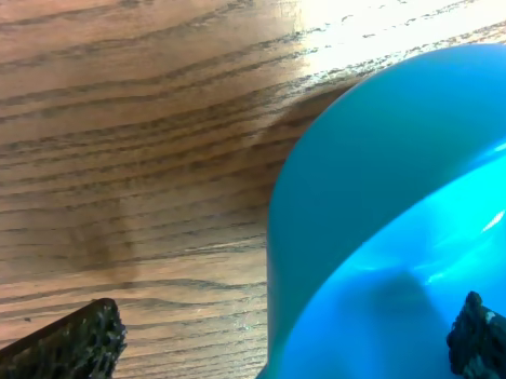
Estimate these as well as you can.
Operator: Measure how far the blue bowl near [450, 208] sits above or below the gripper's centerline in the wrist view. Use cm.
Robot: 2.0cm up in the tool frame.
Operator: To get my fingers lined up with the blue bowl near [450, 208], which way and how far do I move sideways, in cm?
Robot: 4.9cm to the right, approximately.
Operator: Tell me the along-axis distance from the gripper's tips to the blue bowl near [450, 208]. Use cm.
Robot: About 2.6cm.
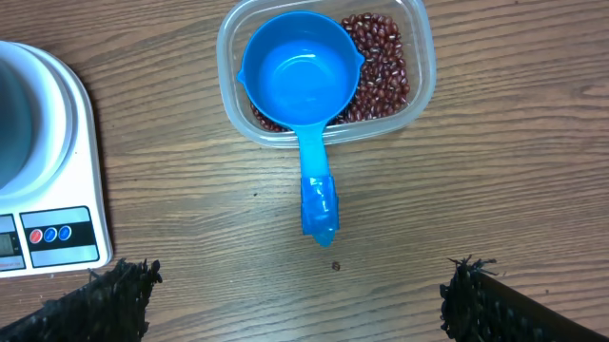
Operator: Measure how far the scoop near [303, 60] sits above or below the gripper's centerline in the wrist view. Use cm.
Robot: 4.6cm up in the tool frame.
Operator: To get my fingers lined up with the scale near [53, 228], which way and how far do I move sideways, in cm?
Robot: 23.7cm to the left, approximately.
Operator: Tell me the along-axis distance from the gripper's tips to the scoop near [303, 60]. Use cm.
Robot: About 21.0cm.
